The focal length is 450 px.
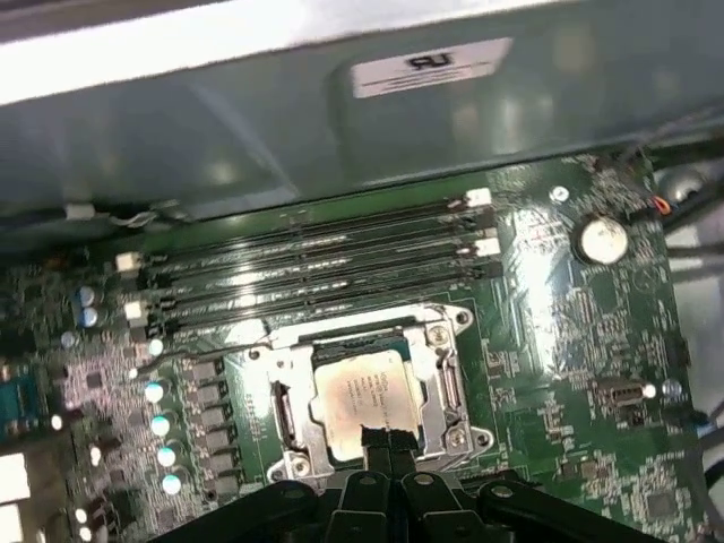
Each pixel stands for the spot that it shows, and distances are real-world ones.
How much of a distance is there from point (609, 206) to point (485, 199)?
0.06 metres

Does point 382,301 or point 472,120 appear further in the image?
point 382,301

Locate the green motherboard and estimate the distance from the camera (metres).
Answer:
(566,338), 0.203 metres

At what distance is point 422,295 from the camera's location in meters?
0.20

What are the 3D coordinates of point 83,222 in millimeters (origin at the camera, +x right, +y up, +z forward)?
(-107, 22, 172)

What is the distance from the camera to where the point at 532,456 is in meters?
0.20

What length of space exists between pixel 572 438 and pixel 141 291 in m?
0.20

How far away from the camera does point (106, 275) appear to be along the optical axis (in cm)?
20.5

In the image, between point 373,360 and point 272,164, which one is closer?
point 272,164

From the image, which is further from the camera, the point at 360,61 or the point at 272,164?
the point at 272,164

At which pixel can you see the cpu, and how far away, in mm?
[362, 390], 195 mm

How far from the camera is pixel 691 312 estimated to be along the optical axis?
21.5 cm

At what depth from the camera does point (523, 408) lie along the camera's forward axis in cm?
20.3

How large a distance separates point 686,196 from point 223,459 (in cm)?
24.8

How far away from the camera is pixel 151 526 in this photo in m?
0.21

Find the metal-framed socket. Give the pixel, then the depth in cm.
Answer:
(283, 412), 19.8 cm

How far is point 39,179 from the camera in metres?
0.12

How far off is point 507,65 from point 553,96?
0.108 feet

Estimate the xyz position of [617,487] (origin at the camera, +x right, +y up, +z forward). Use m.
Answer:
(0.118, -0.096, 0.203)

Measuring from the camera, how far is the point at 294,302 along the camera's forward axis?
20.3 cm
